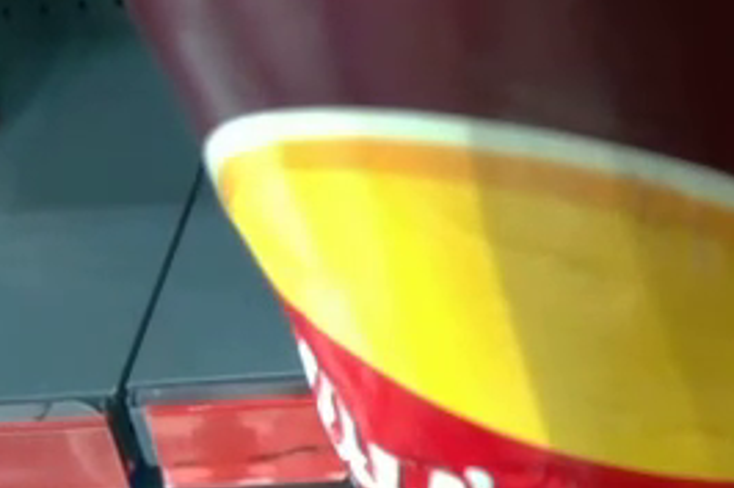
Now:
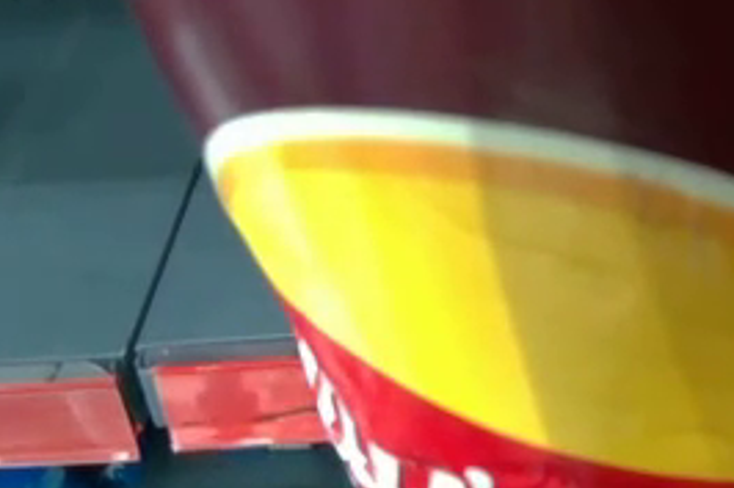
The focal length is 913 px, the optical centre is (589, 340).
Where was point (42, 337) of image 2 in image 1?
[31, 375]
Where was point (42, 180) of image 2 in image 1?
[33, 208]
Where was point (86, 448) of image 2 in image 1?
[77, 487]
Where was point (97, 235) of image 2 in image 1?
[89, 267]
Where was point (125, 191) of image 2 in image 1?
[117, 220]
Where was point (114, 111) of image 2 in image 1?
[106, 136]
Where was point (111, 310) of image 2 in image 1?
[102, 346]
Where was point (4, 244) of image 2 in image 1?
out of view
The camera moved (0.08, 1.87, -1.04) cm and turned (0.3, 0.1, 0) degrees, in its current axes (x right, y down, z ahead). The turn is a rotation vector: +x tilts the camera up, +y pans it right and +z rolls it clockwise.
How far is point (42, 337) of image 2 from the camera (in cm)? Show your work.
Same point in image 1: (31, 375)
Lens distortion: small
Without the rotation = (31, 375) rotated by (-0.3, -0.1, 0) degrees = (29, 380)
Disparity in y = 380 - 337 = 43 px
Pixels from centre = 380 - 340 = 40 px
Depth = (focal length × move down - pixels from centre × move ahead) / disparity = (913 × 1.87 - 40 × (-1.04)) / 43 = (1707.31 - (-41.6)) / 43 = 1748.91 / 43 = 40.7 cm
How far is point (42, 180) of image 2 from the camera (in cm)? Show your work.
Same point in image 1: (33, 208)
Lens distortion: small
Without the rotation = (33, 208) rotated by (-0.3, -0.1, 0) degrees = (31, 213)
Disparity in y = 213 - 180 = 33 px
Pixels from centre = 213 - 340 = -127 px
Depth = (focal length × move down - pixels from centre × move ahead) / disparity = (913 × 1.87 - (-127) × (-1.04)) / 33 = (1707.31 - 132.08) / 33 = 1575.23 / 33 = 47.7 cm
